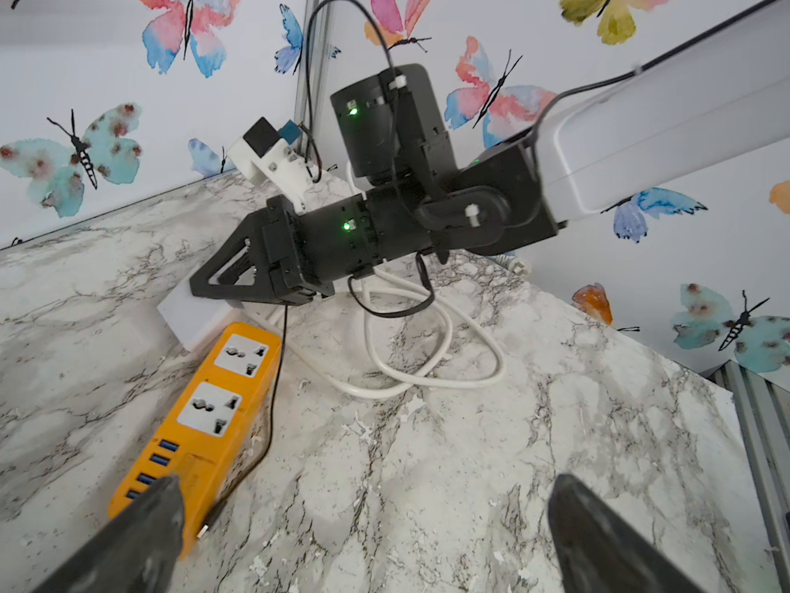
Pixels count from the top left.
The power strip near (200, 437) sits 20.5 centimeters from the gripper's fingertips.
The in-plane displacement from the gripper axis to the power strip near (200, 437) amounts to 10.6 centimeters to the left and 12.5 centimeters down.
